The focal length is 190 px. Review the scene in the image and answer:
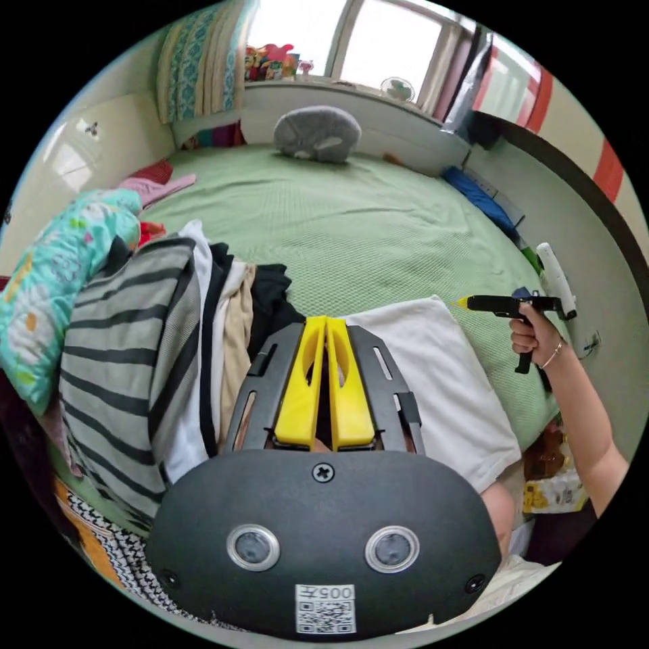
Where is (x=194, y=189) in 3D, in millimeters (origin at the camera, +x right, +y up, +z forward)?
(-410, 428, 399)

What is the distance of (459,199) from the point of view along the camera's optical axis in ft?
2.461

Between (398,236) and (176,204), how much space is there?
609 millimetres

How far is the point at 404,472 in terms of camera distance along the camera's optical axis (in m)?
0.045

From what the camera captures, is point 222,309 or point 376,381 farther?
point 222,309

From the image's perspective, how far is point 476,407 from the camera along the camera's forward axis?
23.6cm

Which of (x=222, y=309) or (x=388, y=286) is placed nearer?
(x=222, y=309)

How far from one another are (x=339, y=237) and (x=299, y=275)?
13.5cm

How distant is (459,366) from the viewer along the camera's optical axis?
10.35 inches

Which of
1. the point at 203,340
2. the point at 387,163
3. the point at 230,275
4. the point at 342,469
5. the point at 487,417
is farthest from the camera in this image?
the point at 387,163

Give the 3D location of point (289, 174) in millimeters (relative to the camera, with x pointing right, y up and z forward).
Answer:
(-130, 523, 508)

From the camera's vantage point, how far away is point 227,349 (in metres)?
0.150

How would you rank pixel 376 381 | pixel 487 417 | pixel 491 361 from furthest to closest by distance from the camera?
pixel 491 361 > pixel 487 417 > pixel 376 381

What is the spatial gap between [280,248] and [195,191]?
16.57 inches

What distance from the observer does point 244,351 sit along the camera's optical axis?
0.502ft

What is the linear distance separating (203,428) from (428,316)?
33.3 cm

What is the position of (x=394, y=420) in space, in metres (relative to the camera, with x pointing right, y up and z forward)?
(0.026, -0.036, 0.067)

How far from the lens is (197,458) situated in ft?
0.306

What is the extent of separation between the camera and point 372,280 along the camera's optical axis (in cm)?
30.7

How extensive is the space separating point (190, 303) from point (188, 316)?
0.010 meters

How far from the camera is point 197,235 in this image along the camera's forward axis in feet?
0.563

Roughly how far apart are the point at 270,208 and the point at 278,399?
1.466 feet
